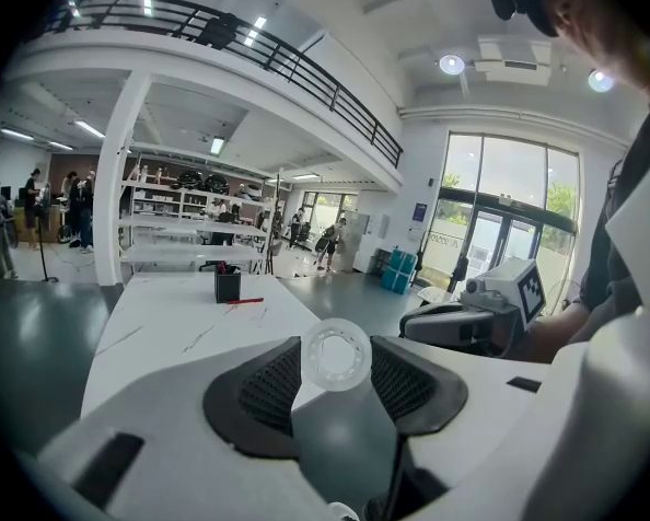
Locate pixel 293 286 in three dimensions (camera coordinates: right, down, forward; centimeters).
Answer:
(-54.6, 45.0, 285.7)

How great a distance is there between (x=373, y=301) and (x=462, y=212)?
312.8 cm

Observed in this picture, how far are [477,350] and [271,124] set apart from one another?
140.31 inches

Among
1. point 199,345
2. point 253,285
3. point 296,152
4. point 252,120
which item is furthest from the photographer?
point 296,152

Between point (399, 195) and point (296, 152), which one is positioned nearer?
point (296, 152)

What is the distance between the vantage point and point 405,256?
3.252m

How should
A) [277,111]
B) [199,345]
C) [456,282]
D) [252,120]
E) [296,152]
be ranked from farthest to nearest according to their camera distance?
[296,152]
[456,282]
[252,120]
[277,111]
[199,345]

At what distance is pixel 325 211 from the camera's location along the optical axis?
5.561 m

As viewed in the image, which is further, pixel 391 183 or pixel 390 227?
pixel 390 227

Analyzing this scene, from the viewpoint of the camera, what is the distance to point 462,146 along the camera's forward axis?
296.6cm

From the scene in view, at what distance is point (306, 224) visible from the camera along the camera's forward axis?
17.865ft

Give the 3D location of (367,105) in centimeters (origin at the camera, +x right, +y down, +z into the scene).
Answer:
(87.1, -337.4, 272.0)

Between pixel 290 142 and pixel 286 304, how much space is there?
12.094 ft

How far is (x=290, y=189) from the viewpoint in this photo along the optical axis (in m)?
5.657

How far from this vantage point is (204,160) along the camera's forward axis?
1728mm

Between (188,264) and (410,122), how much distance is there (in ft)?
21.565

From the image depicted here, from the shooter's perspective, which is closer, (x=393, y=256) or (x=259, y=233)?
(x=259, y=233)

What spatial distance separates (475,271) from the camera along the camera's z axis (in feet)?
9.906

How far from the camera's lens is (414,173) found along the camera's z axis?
147.41 inches

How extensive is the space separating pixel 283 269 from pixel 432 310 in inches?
142.78

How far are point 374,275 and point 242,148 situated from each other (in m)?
4.838

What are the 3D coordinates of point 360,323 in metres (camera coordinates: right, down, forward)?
(0.452, 0.815, 2.028)

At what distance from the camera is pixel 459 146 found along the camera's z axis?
3025 millimetres
